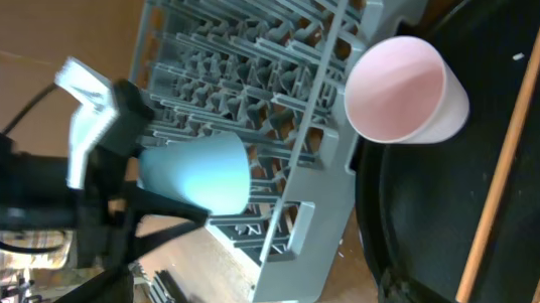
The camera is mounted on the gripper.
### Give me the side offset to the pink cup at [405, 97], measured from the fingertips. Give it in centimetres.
Right: 11.9 centimetres

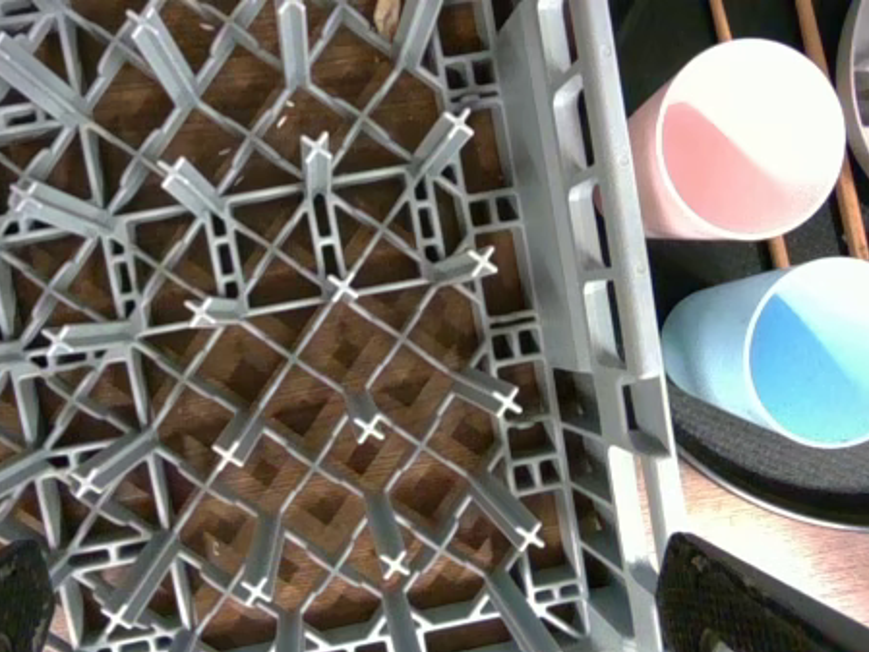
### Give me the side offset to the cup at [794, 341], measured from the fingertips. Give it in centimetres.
Right: 20.8 centimetres

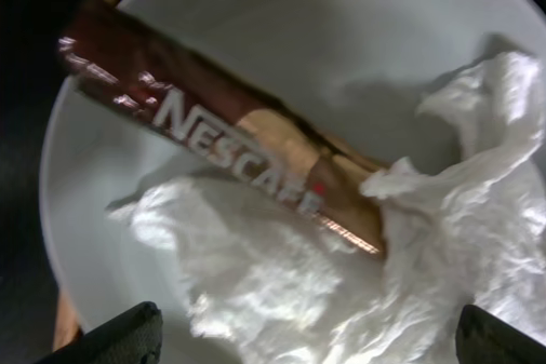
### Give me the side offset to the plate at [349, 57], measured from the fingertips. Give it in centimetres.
Right: 1.5 centimetres

